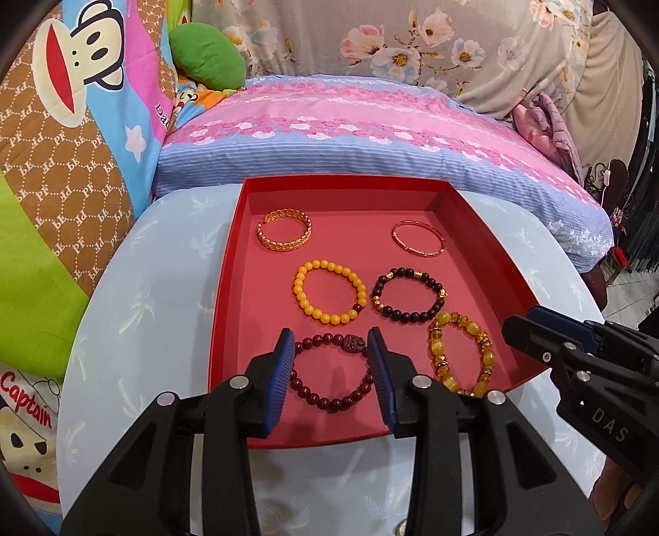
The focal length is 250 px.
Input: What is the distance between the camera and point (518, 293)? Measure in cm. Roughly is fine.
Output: 18 centimeters
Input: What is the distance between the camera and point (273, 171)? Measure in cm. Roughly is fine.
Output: 37 centimeters
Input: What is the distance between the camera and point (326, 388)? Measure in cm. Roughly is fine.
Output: 16 centimeters
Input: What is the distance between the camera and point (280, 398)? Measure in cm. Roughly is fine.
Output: 9 centimeters
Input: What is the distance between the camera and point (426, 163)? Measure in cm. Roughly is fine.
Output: 37 centimeters
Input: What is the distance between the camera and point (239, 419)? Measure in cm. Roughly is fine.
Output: 6 centimeters
